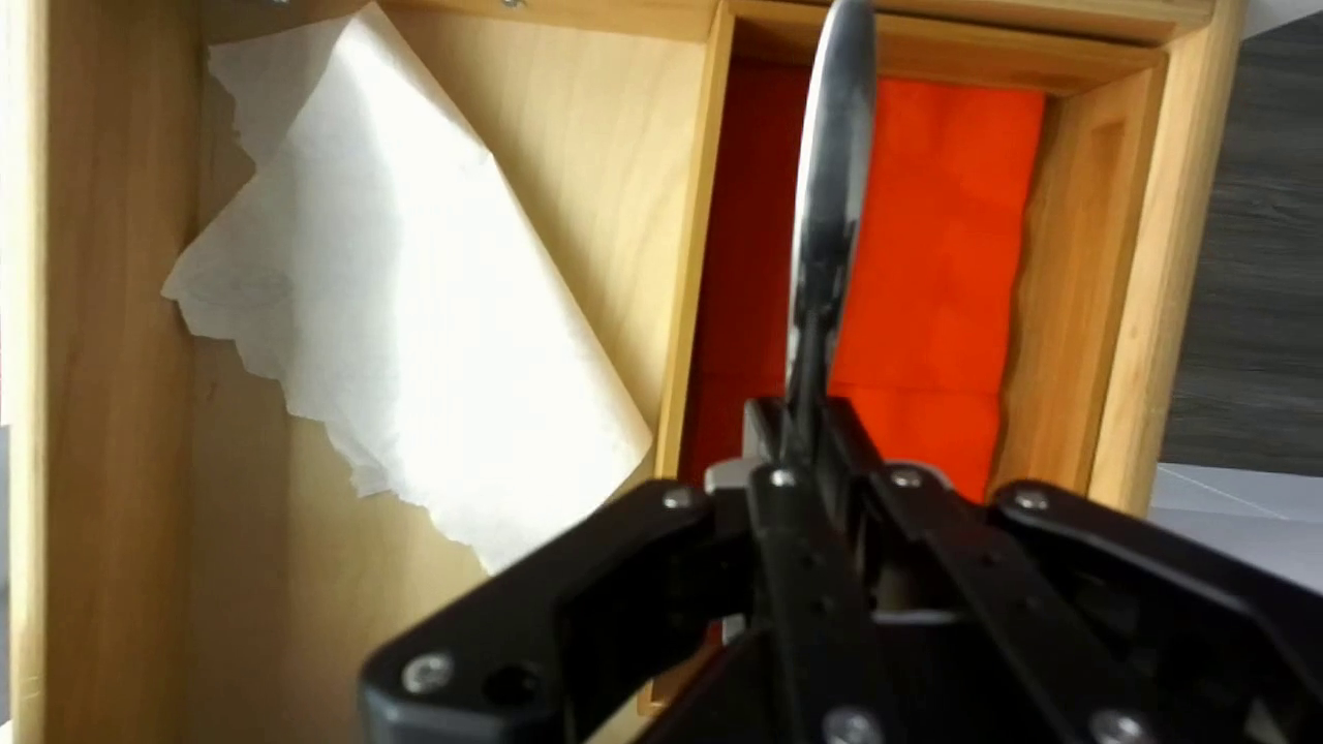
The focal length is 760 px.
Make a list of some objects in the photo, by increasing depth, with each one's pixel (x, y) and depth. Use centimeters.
1. white paper: [377, 262]; 31.4 cm
2. red cloth: [920, 360]; 31.8 cm
3. wooden drawer: [195, 559]; 33.3 cm

